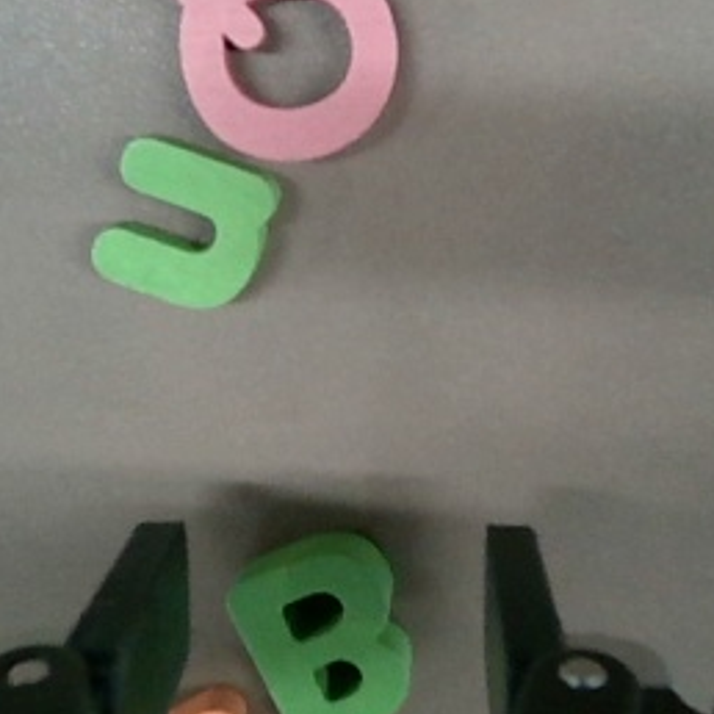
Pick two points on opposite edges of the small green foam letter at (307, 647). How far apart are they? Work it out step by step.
Physical span: about 2.3 cm
Edges: (259, 672), (388, 607)
Span in the image = sqrt((388 - 259)^2 + (672 - 607)^2) = 144 px
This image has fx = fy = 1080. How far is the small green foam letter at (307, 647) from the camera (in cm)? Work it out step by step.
Distance = focal length * physical span / span in the image = 1080 * 2.3 / 144 = 17.2 cm
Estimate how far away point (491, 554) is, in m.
0.149
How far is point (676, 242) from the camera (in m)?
0.171
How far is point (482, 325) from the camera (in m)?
0.173
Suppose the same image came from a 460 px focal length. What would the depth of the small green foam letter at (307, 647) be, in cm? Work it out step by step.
Distance = focal length * physical span / span in the image = 460 * 2.3 / 144 = 7.3 cm
